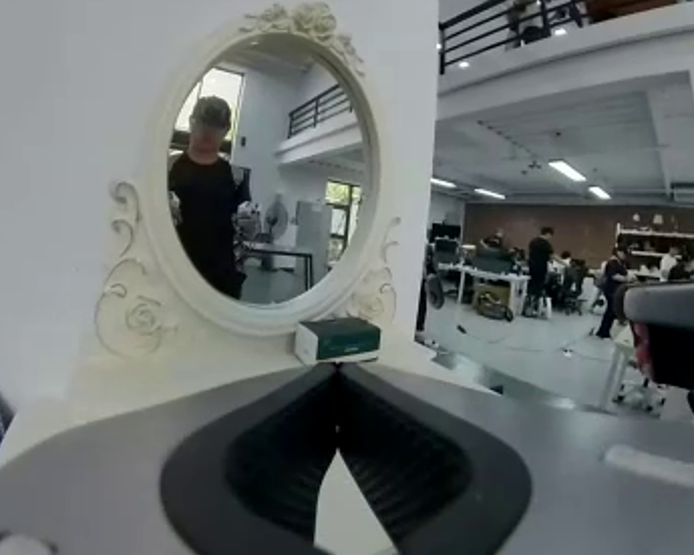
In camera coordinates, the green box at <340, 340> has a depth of 58.5 cm.
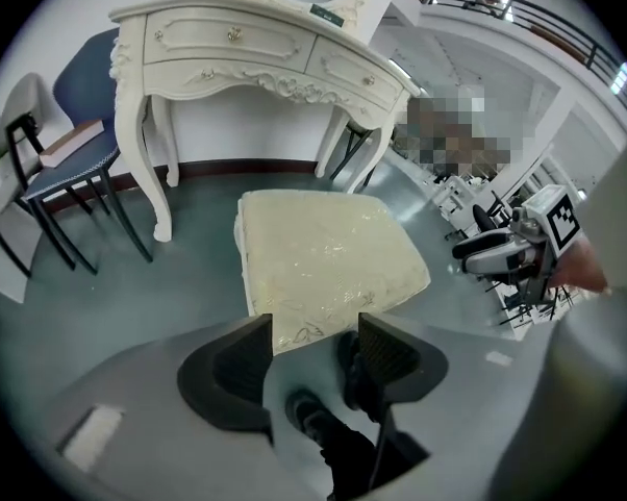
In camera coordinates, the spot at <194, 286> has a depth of 47.8 cm.
